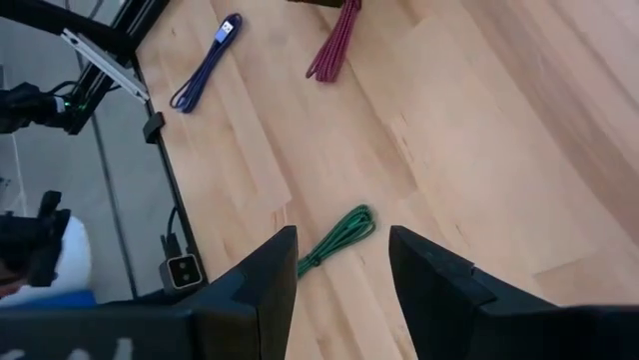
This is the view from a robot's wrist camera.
closer one? the spot at (306,62) / the spot at (292,302)
=> spot at (292,302)
nearer the camera? the spot at (409,62) or the spot at (582,28)
=> spot at (582,28)
What's the as-the-crow-flies distance from the spot at (306,62) to the spot at (346,45)? I need it in cm. Leave out the unit.
=> 5.6
How much distance separates the camera from the spot at (511,168)? I need it in cm. Leave out the unit.
=> 26.7
